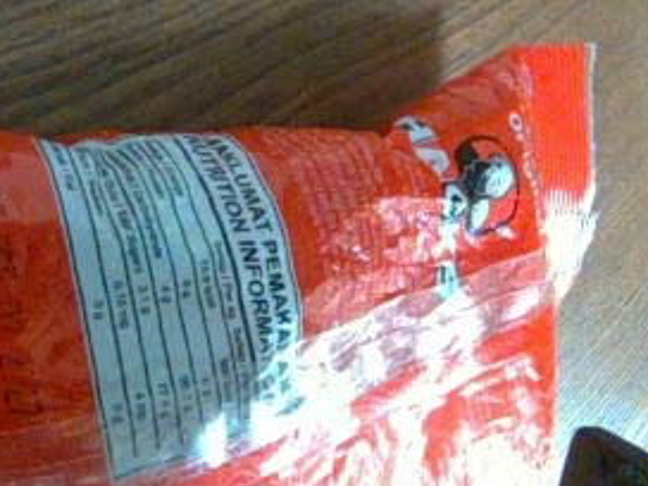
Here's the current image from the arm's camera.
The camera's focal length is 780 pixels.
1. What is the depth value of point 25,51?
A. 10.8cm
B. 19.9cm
A
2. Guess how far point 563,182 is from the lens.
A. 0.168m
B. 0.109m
A
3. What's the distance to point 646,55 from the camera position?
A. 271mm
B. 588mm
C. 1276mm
A
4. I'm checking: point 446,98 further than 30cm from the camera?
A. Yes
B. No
B
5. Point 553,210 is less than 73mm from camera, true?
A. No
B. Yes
A
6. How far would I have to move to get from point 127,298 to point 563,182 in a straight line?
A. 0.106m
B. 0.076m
A
